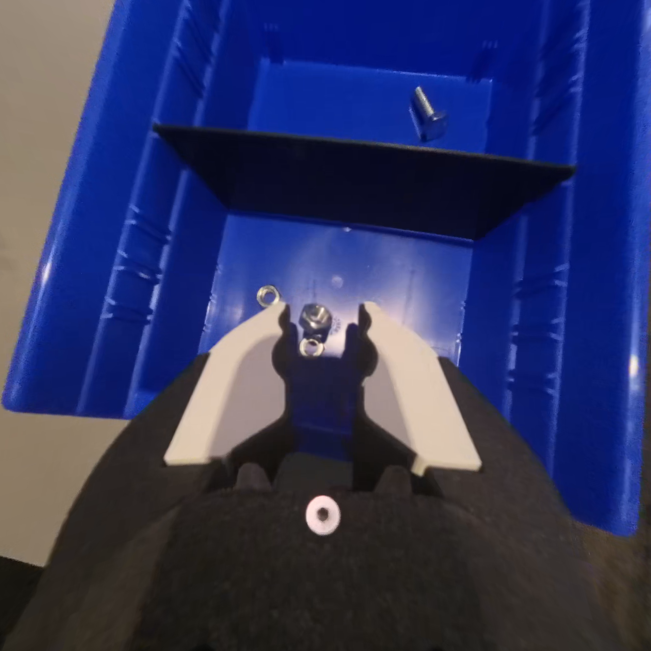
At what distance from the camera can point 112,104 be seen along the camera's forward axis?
11.7 cm

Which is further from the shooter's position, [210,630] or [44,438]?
[44,438]

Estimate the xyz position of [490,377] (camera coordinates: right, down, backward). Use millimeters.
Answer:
(92, 29, -153)

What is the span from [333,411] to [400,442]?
0.129 meters

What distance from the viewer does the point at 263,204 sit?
196 millimetres

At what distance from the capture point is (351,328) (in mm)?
196

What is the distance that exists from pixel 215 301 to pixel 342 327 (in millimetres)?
97

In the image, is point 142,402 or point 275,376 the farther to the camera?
point 142,402

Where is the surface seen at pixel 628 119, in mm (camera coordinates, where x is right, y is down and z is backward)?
(112, -76, -102)

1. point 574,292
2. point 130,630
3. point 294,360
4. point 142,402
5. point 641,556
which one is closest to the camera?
point 130,630

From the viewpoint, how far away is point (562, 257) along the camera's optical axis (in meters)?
0.120

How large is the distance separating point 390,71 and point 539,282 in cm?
20.4

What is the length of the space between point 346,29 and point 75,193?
0.213 metres

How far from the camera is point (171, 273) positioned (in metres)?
0.163

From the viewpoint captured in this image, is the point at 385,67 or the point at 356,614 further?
the point at 385,67

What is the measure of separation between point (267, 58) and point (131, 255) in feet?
0.672

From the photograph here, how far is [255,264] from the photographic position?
8.08 inches

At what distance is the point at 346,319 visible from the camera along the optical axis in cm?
19.7

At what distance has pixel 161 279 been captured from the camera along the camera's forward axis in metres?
0.157

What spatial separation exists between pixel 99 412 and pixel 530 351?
0.209 meters

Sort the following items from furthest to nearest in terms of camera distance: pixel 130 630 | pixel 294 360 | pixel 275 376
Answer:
pixel 294 360 → pixel 275 376 → pixel 130 630

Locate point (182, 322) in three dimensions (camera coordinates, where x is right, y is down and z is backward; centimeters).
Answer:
(-9.4, -0.2, -17.9)

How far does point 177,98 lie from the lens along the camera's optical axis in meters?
0.148
